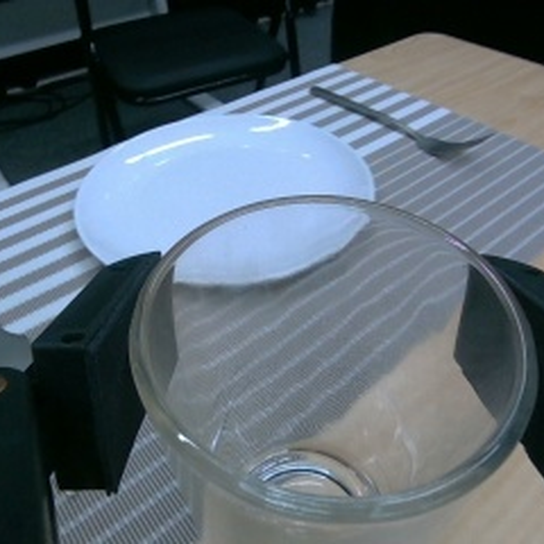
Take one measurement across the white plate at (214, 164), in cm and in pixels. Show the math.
Real size ≈ 19.6 cm
Edge pixels: (76, 210), (342, 142)
Size in pixels = sqrt((342 - 76)^2 + (210 - 142)^2) = 275 px
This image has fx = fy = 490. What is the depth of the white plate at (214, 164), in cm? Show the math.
Depth = focal length * real size / size in pixels = 490 * 19.6 / 275 = 34.9 cm
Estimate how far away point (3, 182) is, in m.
1.446
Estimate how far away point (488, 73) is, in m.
0.497
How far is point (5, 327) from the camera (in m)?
0.275
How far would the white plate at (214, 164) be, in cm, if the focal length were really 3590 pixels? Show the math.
Depth = focal length * real size / size in pixels = 3590 * 19.6 / 275 = 255.9 cm
